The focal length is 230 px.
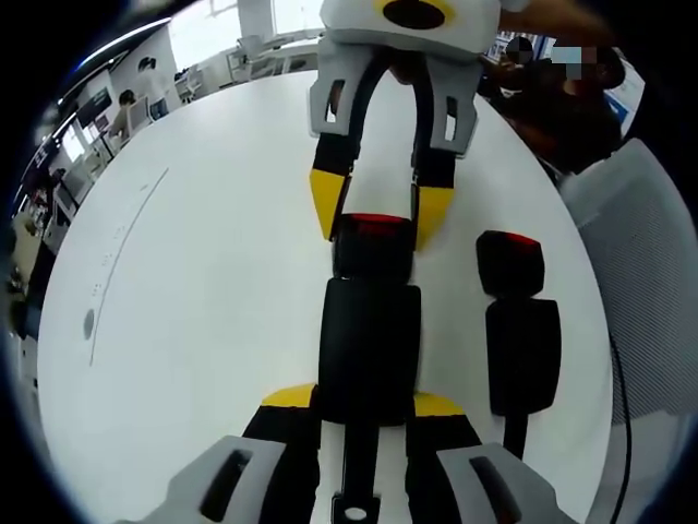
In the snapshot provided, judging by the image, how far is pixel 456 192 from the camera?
0.198 meters

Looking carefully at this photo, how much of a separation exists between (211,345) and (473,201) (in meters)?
0.256

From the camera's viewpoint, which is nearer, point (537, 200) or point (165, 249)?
point (165, 249)

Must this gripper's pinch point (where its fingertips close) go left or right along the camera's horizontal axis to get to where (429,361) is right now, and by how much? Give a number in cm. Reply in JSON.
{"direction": "right", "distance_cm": 4.1}

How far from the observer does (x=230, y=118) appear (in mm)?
287

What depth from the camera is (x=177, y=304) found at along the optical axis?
148 millimetres

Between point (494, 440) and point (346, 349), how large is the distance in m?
0.126

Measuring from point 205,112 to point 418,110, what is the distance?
0.507m

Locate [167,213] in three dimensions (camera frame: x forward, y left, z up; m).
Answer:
(0.191, 0.223, 0.076)

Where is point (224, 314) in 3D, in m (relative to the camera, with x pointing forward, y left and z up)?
(0.146, 0.098, -0.027)

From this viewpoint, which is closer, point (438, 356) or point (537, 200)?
point (438, 356)

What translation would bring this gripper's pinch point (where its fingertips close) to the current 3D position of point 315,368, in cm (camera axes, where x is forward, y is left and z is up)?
(1.8, 3.0, 0.3)

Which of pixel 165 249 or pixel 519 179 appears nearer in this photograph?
pixel 165 249

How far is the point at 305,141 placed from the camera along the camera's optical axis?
232 millimetres

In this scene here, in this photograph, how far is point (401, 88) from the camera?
0.331 metres

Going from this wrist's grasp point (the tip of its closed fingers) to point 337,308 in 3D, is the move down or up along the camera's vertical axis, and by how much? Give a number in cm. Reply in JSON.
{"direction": "up", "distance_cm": 4.3}

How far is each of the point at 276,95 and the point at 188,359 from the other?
1.505 feet

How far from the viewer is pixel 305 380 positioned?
13.0cm

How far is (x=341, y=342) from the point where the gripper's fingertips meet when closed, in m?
0.031

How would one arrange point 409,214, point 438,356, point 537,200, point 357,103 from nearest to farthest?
1. point 357,103
2. point 438,356
3. point 409,214
4. point 537,200

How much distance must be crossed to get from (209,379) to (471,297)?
0.197 meters

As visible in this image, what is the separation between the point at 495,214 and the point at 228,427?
0.284 metres

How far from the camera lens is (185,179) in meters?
0.215

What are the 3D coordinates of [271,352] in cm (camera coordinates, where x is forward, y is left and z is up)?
(13.6, 5.7, -4.8)

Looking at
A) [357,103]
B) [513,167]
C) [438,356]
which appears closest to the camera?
[357,103]

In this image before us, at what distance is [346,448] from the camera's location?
0.101 m

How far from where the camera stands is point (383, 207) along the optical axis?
18.6 centimetres
